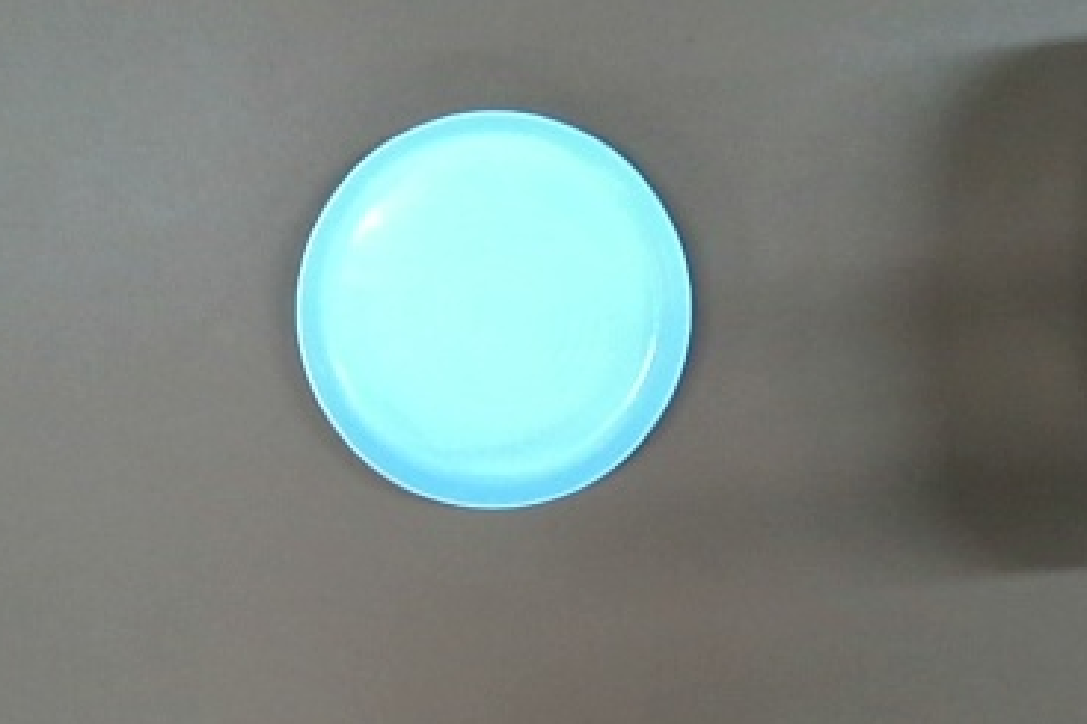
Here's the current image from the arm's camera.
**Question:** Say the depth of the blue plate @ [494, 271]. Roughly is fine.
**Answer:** 55 cm

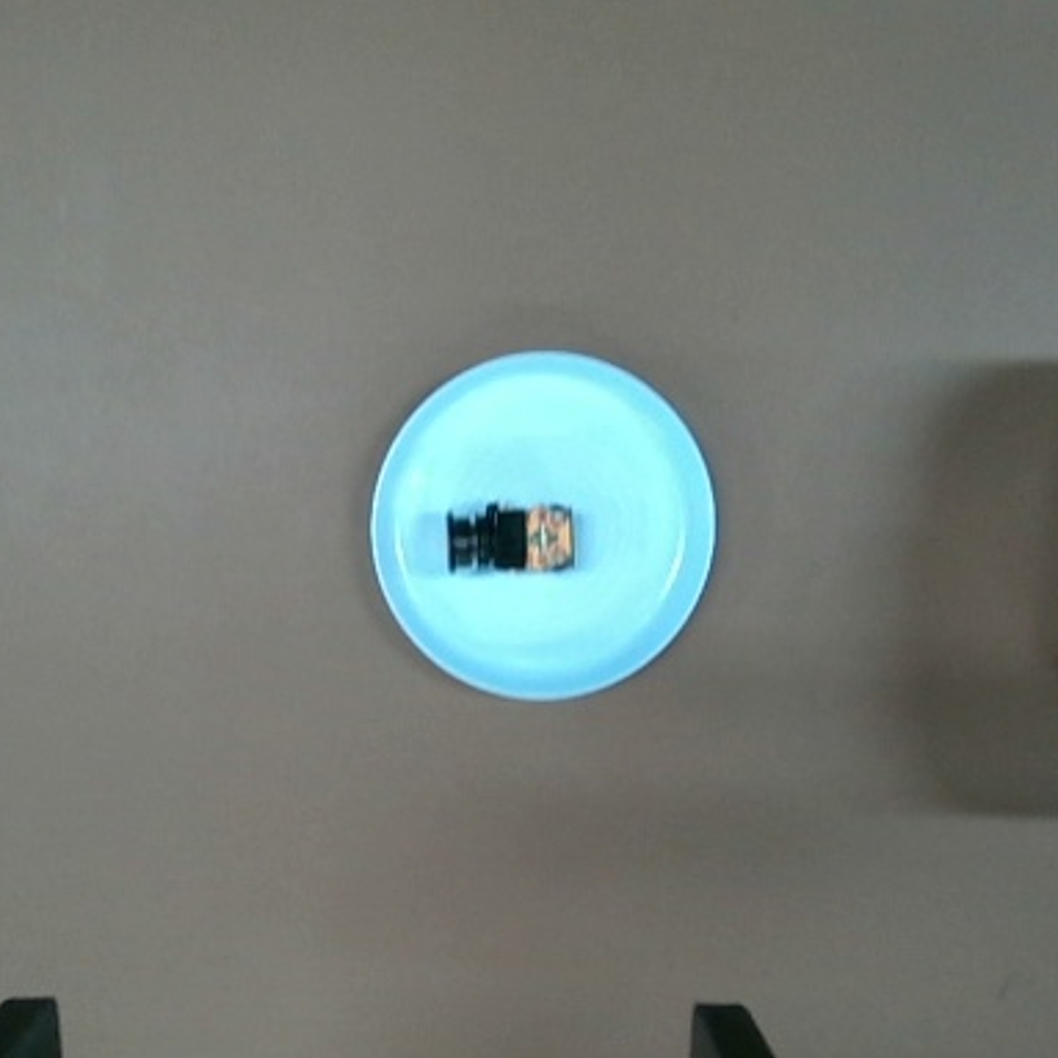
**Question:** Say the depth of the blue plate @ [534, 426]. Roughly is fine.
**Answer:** 58 cm

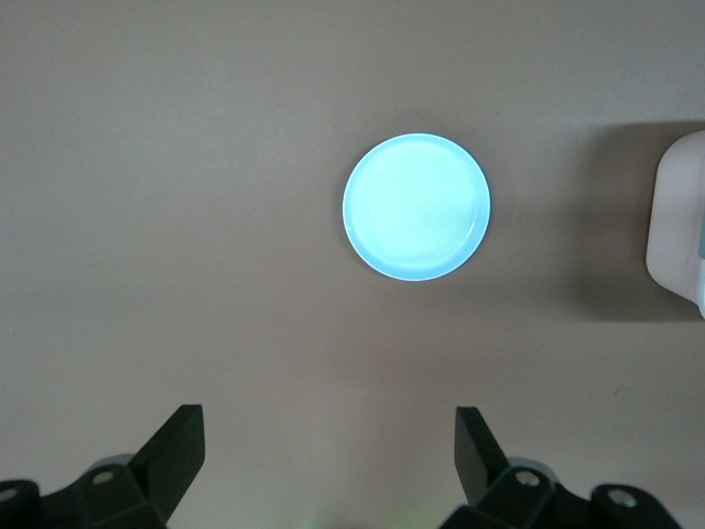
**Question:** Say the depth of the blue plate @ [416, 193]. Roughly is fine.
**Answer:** 55 cm

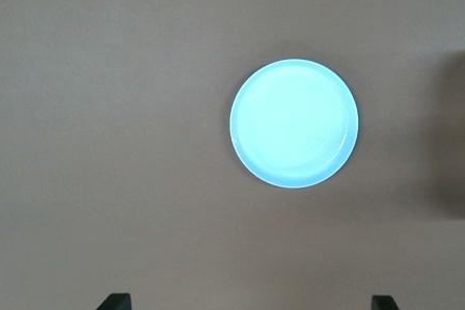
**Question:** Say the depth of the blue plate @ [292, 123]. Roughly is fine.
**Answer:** 60 cm

